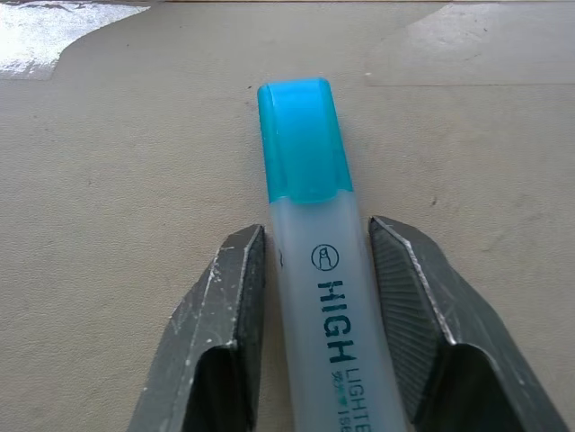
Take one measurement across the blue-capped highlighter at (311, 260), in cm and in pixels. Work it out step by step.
True span ≈ 2.3 cm
Endpoints: (277, 265), (366, 253)
Span in pixels = √((366 - 277)² + (265 - 253)²) = 90 px
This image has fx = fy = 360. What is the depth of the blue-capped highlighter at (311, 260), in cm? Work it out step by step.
Depth = focal length × true span / span in pixels = 360 × 2.3 / 90 = 9.2 cm
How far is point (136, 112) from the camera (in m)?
0.128
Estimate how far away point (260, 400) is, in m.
0.092
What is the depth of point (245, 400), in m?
0.063
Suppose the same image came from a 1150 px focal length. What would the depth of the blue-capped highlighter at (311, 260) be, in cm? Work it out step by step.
Depth = focal length × true span / span in pixels = 1150 × 2.3 / 90 = 29.4 cm
